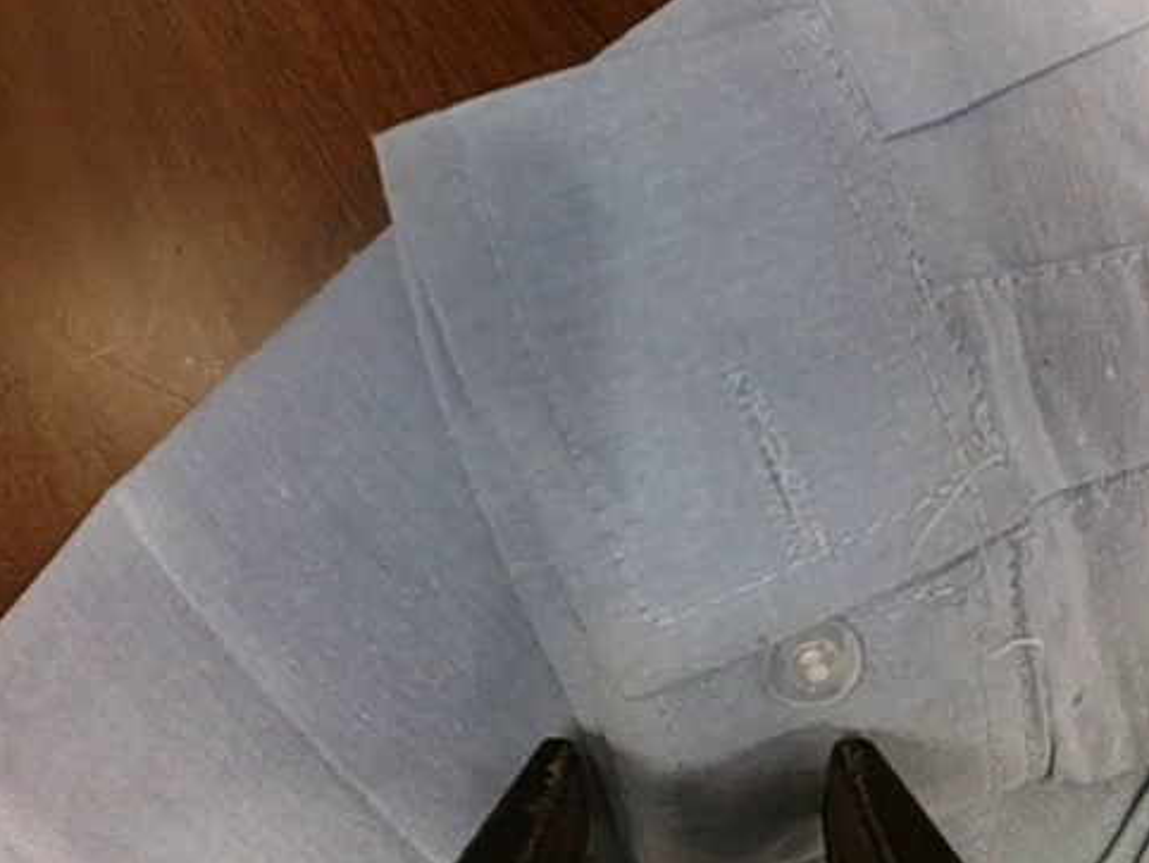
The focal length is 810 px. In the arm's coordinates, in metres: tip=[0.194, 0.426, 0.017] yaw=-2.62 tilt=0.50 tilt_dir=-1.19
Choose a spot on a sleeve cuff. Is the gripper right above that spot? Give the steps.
Sleeve cuff: at (706, 427)
Where the gripper would land: (706, 783)
Gap right in the image ≈ 0.001 m
Gap up in the image ≈ 0.046 m
Image right, in the arm's axes = (cos(yaw), sin(yaw)) = (cos(-2.62), sin(-2.62)) = (-0.867, -0.498)
Image up, in the arm's axes = (-sin(yaw), cos(yaw)) = (0.498, -0.867)
Move = gap right * image right + gap up * image up = 0.001 * (-0.867, -0.498) + 0.046 * (0.498, -0.867) = (0.022, -0.040) m
New position = tip + move = (0.194, 0.426) + (0.022, -0.040) = (0.216, 0.386) m
Length of the move = sqrt(0.022^2 + (-0.040)^2) = 0.046 m
Lined up (within 0.02 m)? 0.046 >= 0.02, so no
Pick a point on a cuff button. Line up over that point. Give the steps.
Cuff button: at (811, 663)
Where the gripper would land: (706, 783)
Gap right in the image ≈ 0.013 m
Gap up in the image ≈ 0.016 m
Image right, in the arm's axes = (cos(yaw), sin(yaw)) = (cos(-2.62), sin(-2.62)) = (-0.867, -0.498)
Image up, in the arm's axes = (-sin(yaw), cos(yaw)) = (0.498, -0.867)
Move = gap right * image right + gap up * image up = 0.013 * (-0.867, -0.498) + 0.016 * (0.498, -0.867) = (-0.003, -0.020) m
New position = tip + move = (0.194, 0.426) + (-0.003, -0.020) = (0.191, 0.406) m
Length of the move = sqrt((-0.003)^2 + (-0.020)^2) = 0.02022 m
Lined up before the move (within 0.02 m)? 0.02022 >= 0.02, so no
